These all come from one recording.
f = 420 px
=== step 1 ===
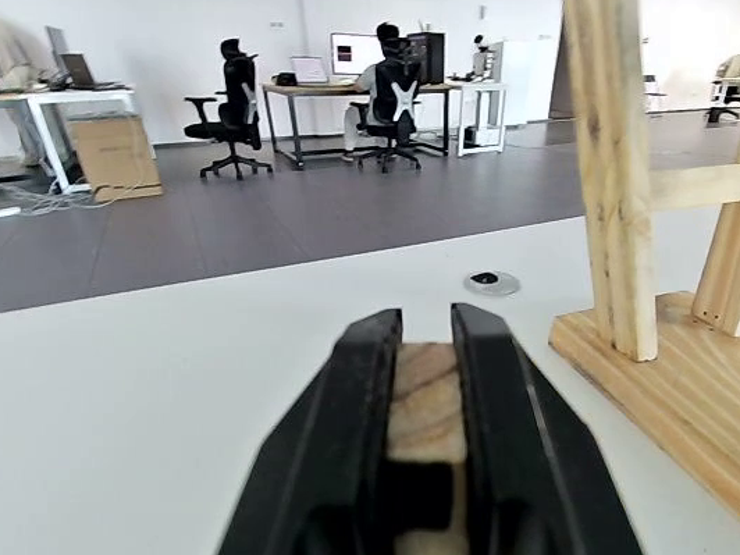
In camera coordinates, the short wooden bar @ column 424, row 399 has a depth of 72 mm.
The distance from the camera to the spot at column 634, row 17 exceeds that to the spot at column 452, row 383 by 125 mm.
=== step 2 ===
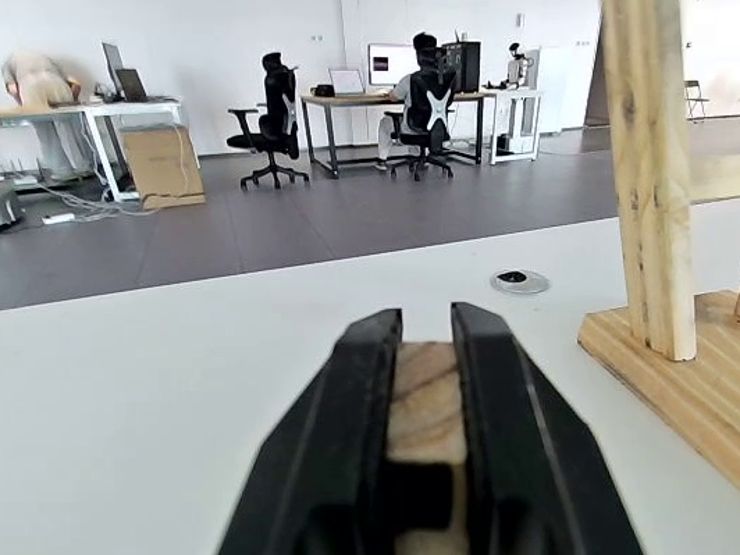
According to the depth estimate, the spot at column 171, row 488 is 220 mm from the camera.
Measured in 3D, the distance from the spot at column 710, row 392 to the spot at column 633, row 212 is 112 mm.
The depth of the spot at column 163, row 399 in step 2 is 285 mm.
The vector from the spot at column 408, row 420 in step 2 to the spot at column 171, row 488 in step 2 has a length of 205 mm.
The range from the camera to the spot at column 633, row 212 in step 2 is 235 mm.
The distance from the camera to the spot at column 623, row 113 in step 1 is 208 mm.
